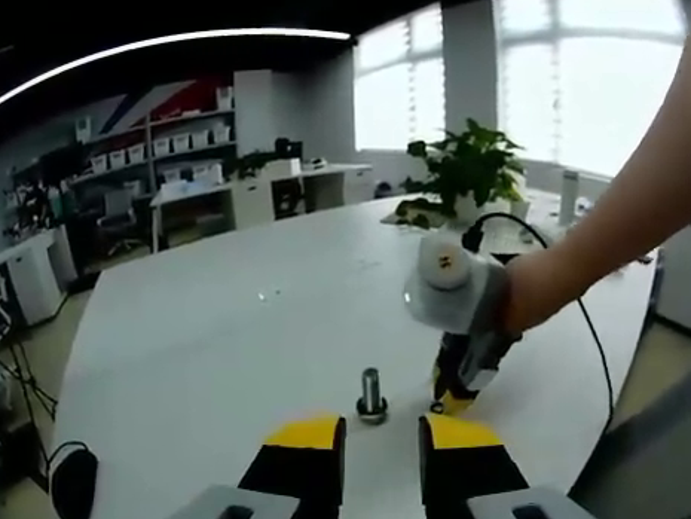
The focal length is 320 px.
Question: How much distance lies between the plant at <468, 165> and the spot at pixel <387, 512>, point to point?
Answer: 38.3 inches

Question: How much distance lies between the spot at pixel <190, 234> and the spot at pixel <555, 256>, point to point?
Answer: 162.5 inches

Question: How much distance lies between the spot at pixel <201, 473> and the spot at pixel <214, 258>, point to point?
Answer: 28.4 inches

Question: How much distance lies between the spot at pixel <520, 293> and the spot at pixel <608, 204>, point to point?
Answer: 4.2 inches

Question: Does the camera see the spot at pixel <520, 293> from a shorter distance than the plant at <468, 165>?
Answer: Yes

Question: how much further back is the spot at pixel <214, 258> compared to the spot at pixel <608, 204>
Answer: 28.1 inches

Question: checking depth order, the spot at pixel <201, 473> or the spot at pixel <387, 512> nearer the camera?
Answer: The spot at pixel <387, 512>

